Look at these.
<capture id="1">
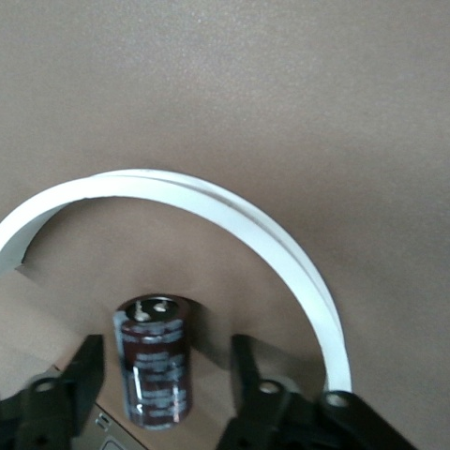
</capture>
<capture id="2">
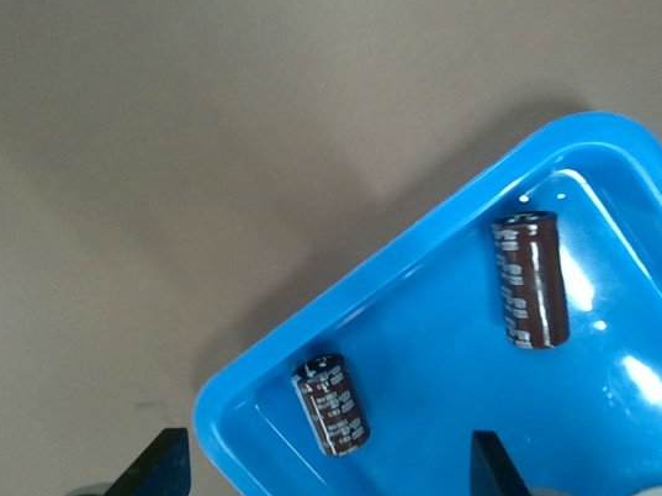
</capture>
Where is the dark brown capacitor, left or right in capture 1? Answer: left
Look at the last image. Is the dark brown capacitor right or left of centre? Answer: right
